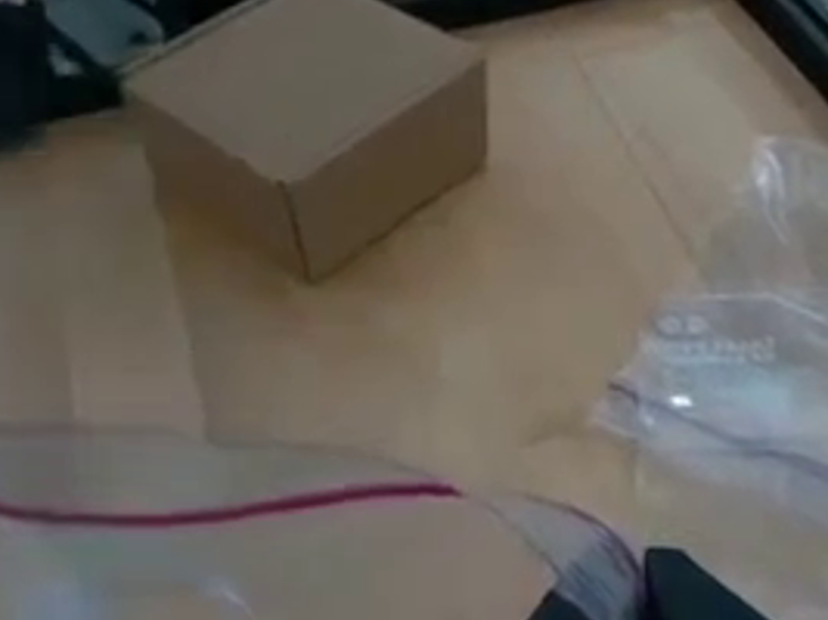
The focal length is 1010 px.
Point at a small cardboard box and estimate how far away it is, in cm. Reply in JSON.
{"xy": [308, 106], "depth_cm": 38.3}
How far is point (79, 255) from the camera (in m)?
0.411
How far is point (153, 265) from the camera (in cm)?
40.8
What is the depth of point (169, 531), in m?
0.332
